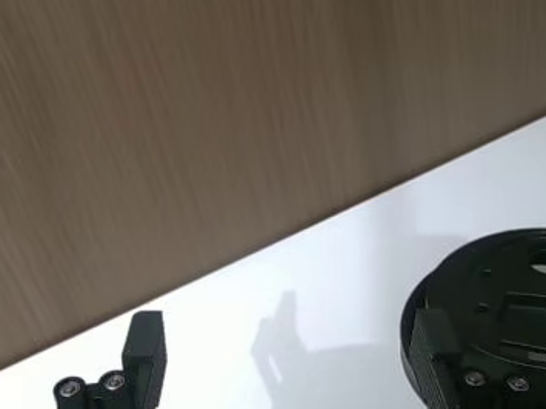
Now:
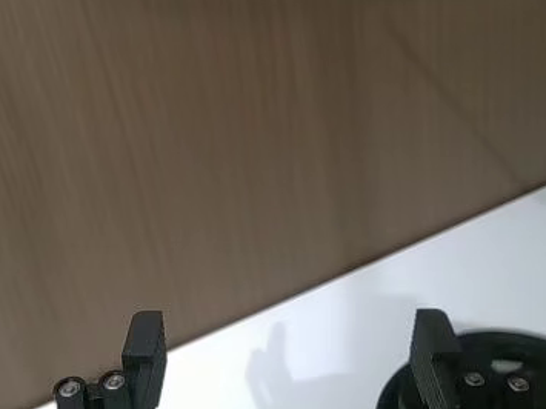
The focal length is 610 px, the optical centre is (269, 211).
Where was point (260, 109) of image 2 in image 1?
[275, 21]
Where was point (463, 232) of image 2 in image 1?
[494, 151]
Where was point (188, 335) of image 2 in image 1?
[210, 266]
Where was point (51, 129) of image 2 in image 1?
[55, 49]
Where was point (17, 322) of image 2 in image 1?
[36, 254]
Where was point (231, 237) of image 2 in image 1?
[250, 161]
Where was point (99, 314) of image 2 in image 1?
[118, 245]
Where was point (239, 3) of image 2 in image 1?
out of view
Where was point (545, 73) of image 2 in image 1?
out of view
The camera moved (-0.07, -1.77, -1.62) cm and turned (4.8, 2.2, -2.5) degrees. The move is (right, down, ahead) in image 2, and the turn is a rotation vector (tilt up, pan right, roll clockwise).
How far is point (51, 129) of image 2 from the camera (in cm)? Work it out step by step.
In image 1: (55, 49)
Lens distortion: small
Corrected for the turn = (55, 49) rotated by (-4.8, -2.2, 2.5) degrees = (39, 91)
Shift in y = 91 - 129 = -38 px
Pixels from centre = 91 - 211 = -120 px
Depth = (focal length * move down - pixels from centre * move ahead) / shift = (610 * (-1.77) - (-120) * (-1.62)) / (-38) = (-1079.7 - 194.4) / (-38) = -1274.1 / (-38) = 33.5 cm
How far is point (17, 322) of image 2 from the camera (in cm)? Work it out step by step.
In image 1: (36, 254)
Lens distortion: small
Corrected for the turn = (36, 254) rotated by (-4.8, -2.2, 2.5) degrees = (4, 296)
Shift in y = 296 - 322 = -26 px
Pixels from centre = 296 - 211 = 85 px
Depth = (focal length * move down - pixels from centre * move ahead) / shift = (610 * (-1.77) - 85 * (-1.62)) / (-26) = (-1079.7 - (-137.7)) / (-26) = -942 / (-26) = 36.2 cm
